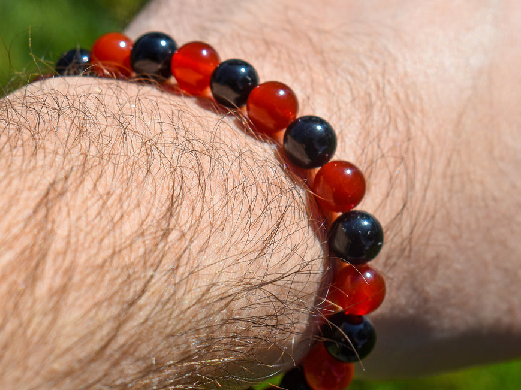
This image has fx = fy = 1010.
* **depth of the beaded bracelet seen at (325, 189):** 0.15 metres
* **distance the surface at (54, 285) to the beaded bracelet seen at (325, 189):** 0.04 metres
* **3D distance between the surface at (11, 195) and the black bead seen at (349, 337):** 0.05 metres
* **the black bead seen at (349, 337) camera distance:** 0.15 metres
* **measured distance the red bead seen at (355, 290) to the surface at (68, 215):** 0.04 metres
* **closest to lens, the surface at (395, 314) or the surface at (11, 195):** the surface at (11, 195)
